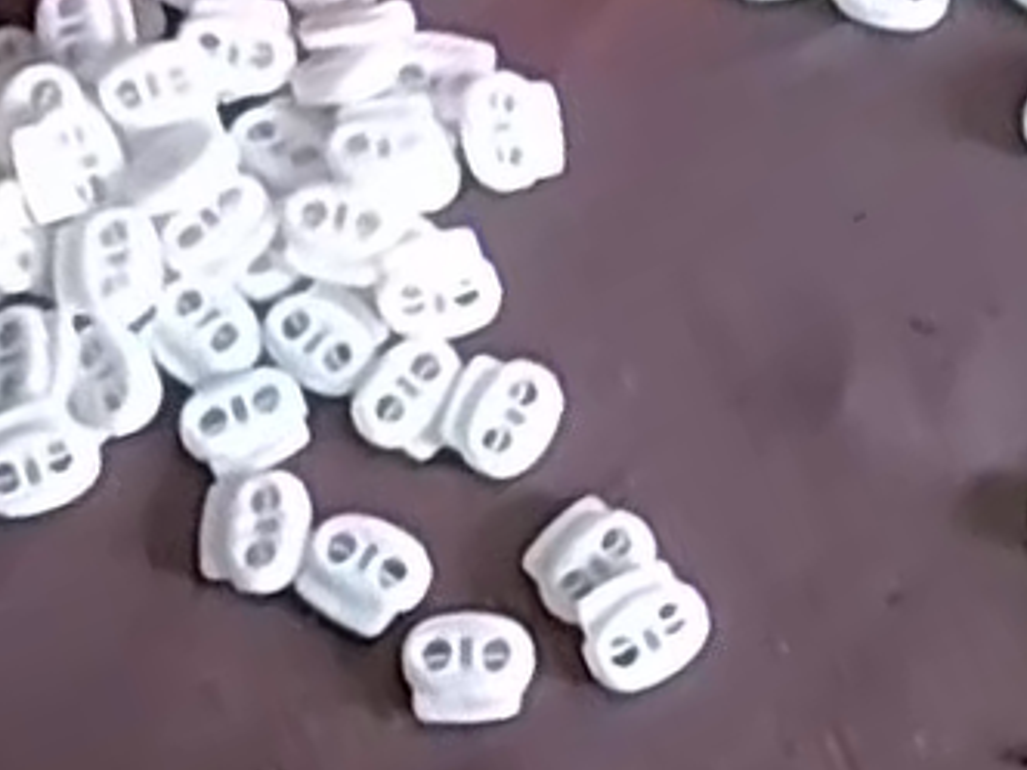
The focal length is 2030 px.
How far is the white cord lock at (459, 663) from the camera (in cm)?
35.1
